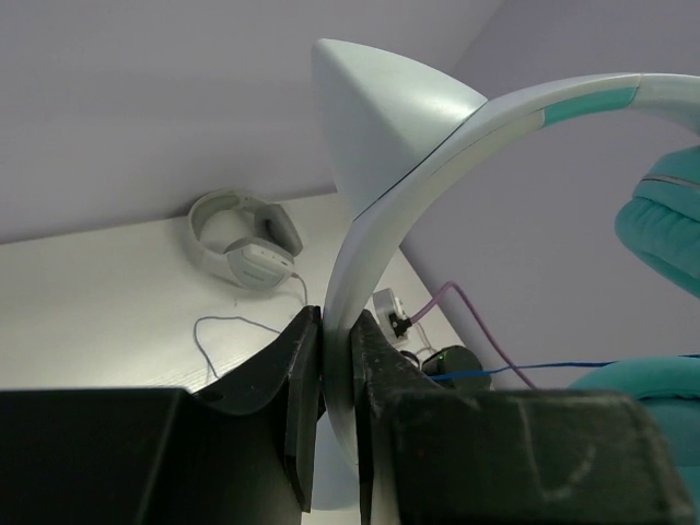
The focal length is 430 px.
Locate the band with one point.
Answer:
[438,142]

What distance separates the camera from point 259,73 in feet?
1.952

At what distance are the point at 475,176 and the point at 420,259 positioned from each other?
0.240 m

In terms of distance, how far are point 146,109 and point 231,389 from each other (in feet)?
1.867

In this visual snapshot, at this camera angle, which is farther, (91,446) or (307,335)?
(307,335)

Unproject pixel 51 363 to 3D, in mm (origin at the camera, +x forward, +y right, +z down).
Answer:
(542, -386, 122)

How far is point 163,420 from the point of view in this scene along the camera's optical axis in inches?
1.41

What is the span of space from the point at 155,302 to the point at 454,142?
25.53 inches

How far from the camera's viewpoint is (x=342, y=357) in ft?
0.409

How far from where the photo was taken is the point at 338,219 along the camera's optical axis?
980 mm

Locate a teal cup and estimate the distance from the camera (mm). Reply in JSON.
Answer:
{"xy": [667, 224], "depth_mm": 122}

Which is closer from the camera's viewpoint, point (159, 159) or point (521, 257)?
point (159, 159)

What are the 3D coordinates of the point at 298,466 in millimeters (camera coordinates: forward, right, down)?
(86, -11, 40)

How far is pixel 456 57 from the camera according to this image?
825mm

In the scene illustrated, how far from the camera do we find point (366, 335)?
11.4 cm

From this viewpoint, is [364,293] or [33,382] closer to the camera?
[364,293]

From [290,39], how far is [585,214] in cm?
56.6

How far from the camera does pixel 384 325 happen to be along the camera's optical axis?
1.572 ft

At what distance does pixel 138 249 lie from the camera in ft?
2.257
